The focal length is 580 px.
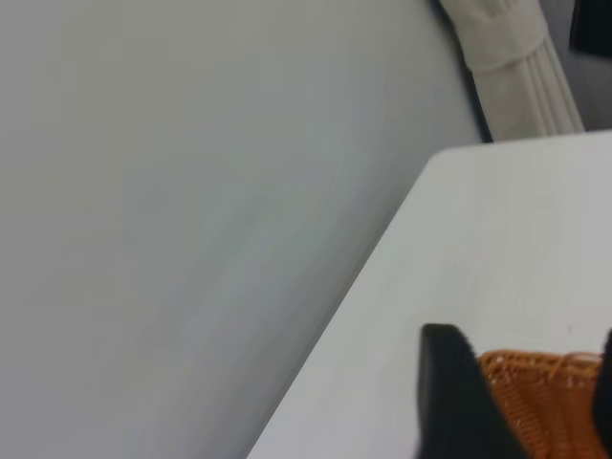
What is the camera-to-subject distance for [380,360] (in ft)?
2.434

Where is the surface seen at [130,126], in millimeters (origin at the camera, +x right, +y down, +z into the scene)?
(-191, -115, 618)

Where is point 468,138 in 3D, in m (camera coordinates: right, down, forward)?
(0.329, -0.208, 1.245)

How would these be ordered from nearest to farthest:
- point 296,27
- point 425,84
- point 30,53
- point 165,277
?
point 30,53 → point 165,277 → point 296,27 → point 425,84

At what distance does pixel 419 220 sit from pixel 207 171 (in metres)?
0.366

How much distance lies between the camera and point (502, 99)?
1311mm

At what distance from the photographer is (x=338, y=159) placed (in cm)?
90.1

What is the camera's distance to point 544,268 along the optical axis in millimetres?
720

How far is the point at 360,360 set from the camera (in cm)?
75.7

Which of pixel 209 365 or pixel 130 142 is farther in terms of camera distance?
pixel 209 365

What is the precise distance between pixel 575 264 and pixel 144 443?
537 millimetres

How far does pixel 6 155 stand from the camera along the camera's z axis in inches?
20.65

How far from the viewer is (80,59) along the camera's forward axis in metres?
0.574

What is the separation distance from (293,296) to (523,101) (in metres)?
0.776

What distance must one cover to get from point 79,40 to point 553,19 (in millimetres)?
1174

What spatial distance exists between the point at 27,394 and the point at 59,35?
0.338m

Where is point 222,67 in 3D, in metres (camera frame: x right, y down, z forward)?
(-0.109, -0.204, 0.709)

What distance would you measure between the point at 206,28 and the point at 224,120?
4.18 inches

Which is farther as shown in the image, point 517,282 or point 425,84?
point 425,84

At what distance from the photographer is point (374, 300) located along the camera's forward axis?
0.827m

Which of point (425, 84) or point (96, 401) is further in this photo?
point (425, 84)

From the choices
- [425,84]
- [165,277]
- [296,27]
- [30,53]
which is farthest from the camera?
[425,84]

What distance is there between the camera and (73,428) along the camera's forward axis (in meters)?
0.591
